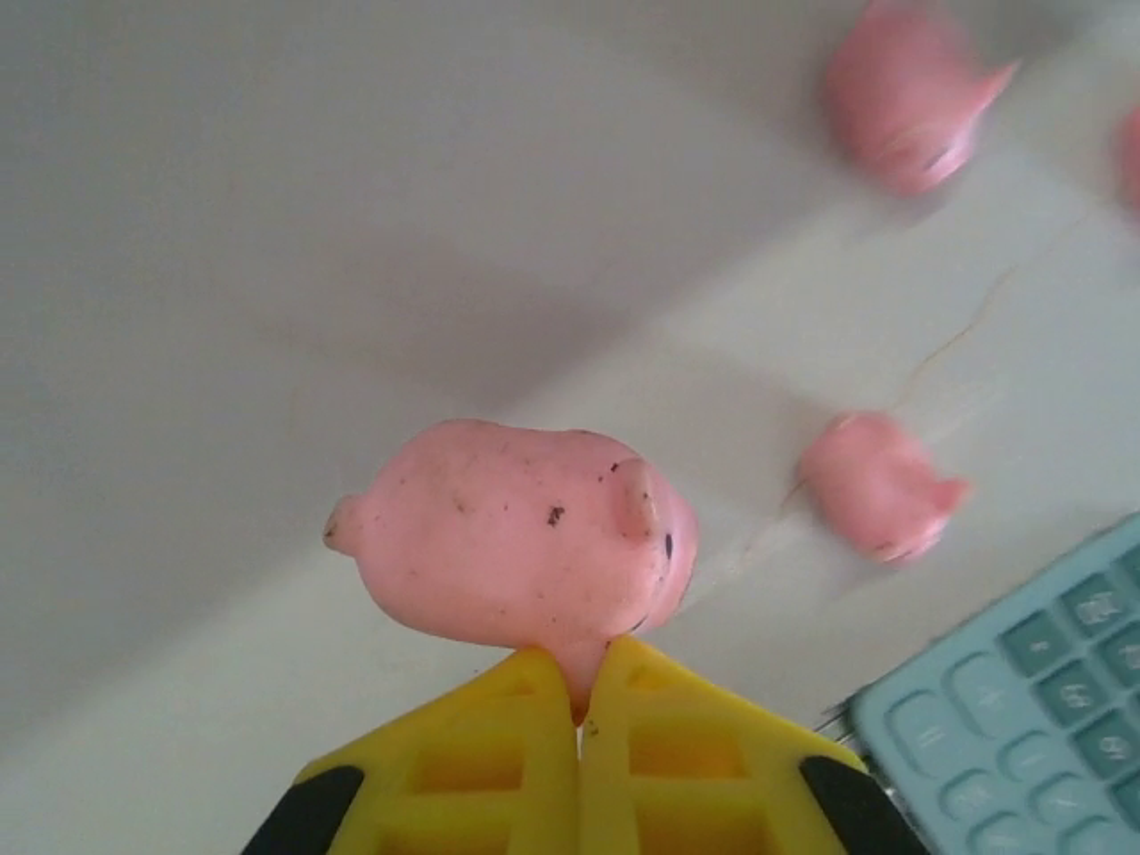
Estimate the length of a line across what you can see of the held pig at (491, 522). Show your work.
Real size ≈ 4.4 cm
Endpoints: (386, 465), (667, 618)
Size in the image = √((667 - 386)² + (618 - 465)²) = 320 px
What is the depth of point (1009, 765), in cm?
20.9
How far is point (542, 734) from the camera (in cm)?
6.8
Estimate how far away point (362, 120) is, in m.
0.190
